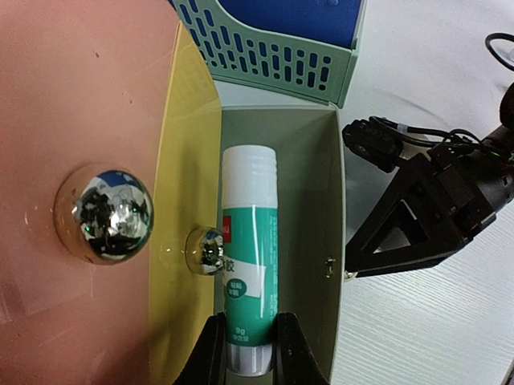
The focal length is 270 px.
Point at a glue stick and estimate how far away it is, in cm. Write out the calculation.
Position in the image: (249, 200)
Edges: (225, 261), (277, 261)
Span in the image = 277 - 225 = 52 px
Actual span: about 1.7 cm
Depth = focal length * actual span / span in the image = 270 * 1.7 / 52 = 8.8 cm
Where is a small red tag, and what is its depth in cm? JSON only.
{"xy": [227, 220], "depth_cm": 9.0}
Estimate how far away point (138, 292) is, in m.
0.08
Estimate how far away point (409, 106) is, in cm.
26.8
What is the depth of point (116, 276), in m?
0.07
